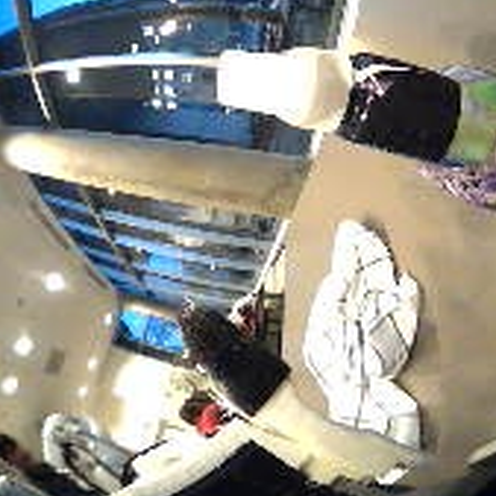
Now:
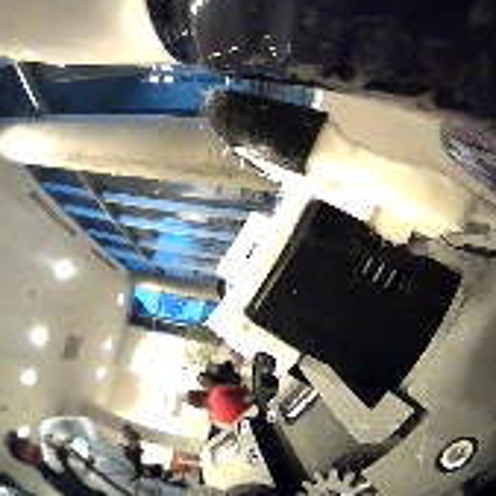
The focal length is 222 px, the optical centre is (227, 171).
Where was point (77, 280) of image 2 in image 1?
[66, 294]
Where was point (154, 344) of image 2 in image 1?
[138, 368]
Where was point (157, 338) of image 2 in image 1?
[142, 362]
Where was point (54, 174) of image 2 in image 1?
[55, 186]
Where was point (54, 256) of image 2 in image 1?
[46, 268]
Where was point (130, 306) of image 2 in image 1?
[116, 328]
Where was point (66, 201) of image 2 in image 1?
[63, 214]
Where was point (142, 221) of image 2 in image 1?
[137, 242]
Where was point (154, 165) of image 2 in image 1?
[158, 186]
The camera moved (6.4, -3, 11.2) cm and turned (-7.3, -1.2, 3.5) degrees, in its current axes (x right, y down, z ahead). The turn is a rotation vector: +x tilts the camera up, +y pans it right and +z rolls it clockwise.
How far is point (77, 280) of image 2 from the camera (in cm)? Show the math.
Match in image 1: (66, 294)
Lens distortion: too large to triangulate
Depth ~ 398.7 cm
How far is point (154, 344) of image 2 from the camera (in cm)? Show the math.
Match in image 1: (138, 368)
Lens distortion: too large to triangulate
Depth ~ 513.7 cm
